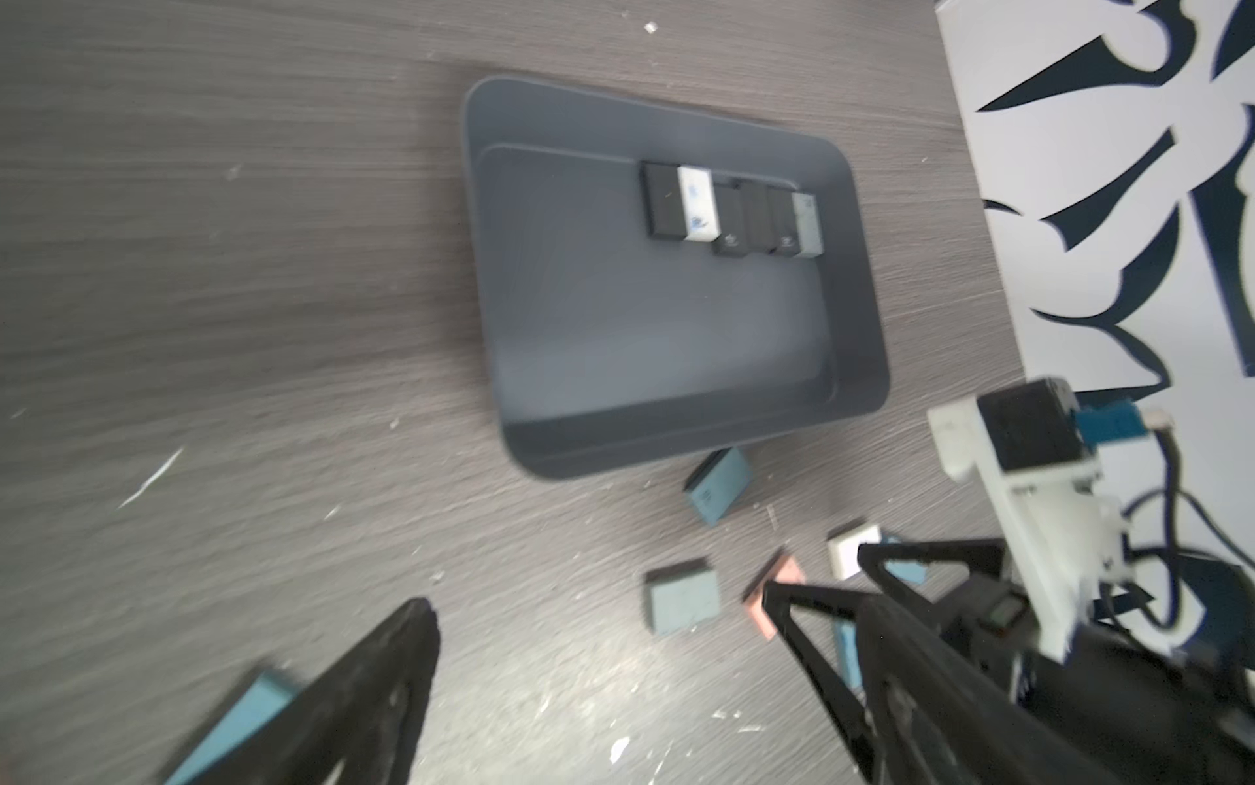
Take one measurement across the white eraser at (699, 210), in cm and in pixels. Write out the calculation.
True span ≈ 5.0 cm
Edges: (695, 166), (703, 241)
Apparent span = √((703 - 695)² + (241 - 166)²) = 75 px
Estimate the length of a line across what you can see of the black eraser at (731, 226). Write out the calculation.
True span ≈ 4.7 cm
Edges: (731, 187), (731, 256)
Apparent span = 256 - 187 = 69 px
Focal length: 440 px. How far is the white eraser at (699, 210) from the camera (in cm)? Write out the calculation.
Depth = focal length · true span / apparent span = 440 · 5.0 / 75 = 29.3 cm
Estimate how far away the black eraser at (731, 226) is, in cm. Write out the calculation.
Depth = focal length · true span / apparent span = 440 · 4.7 / 69 = 30.0 cm
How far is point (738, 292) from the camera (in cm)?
31.3
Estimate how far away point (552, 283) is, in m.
0.253
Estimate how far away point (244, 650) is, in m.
0.176
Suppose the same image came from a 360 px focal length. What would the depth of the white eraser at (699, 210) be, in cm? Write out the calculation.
Depth = focal length · true span / apparent span = 360 · 5.0 / 75 = 24.0 cm
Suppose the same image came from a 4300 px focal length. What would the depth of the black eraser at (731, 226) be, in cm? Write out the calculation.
Depth = focal length · true span / apparent span = 4300 · 4.7 / 69 = 292.9 cm
